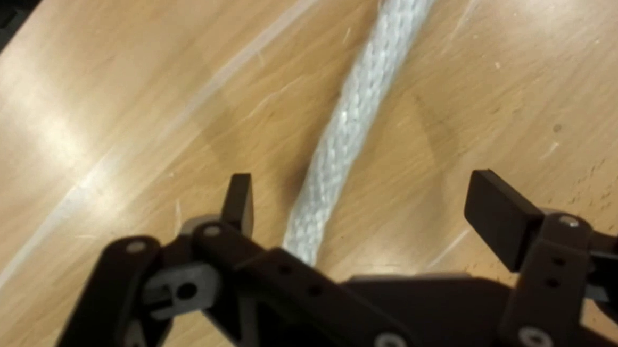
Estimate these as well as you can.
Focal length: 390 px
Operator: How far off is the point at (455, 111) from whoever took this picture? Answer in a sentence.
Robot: Measured from the camera, the point at (455, 111) is 6 inches away.
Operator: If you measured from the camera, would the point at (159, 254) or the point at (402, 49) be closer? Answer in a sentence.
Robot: Checking the point at (159, 254) against the point at (402, 49), the one with less depth is the point at (159, 254).
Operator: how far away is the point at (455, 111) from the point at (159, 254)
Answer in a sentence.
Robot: The vector from the point at (159, 254) to the point at (455, 111) has a length of 5 inches.
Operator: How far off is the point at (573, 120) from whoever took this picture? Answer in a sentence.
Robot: Measured from the camera, the point at (573, 120) is 6 inches away.
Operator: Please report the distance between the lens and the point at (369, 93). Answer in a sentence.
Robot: The distance from the camera to the point at (369, 93) is 6 inches.
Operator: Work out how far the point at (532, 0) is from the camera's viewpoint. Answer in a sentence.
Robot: Looking through the camera, the point at (532, 0) is about 6 inches away.
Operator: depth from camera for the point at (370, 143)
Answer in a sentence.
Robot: The image puts the point at (370, 143) at a depth of 6 inches.
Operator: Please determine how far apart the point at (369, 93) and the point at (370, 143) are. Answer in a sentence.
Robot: The direct distance between the point at (369, 93) and the point at (370, 143) works out to 1 inch.
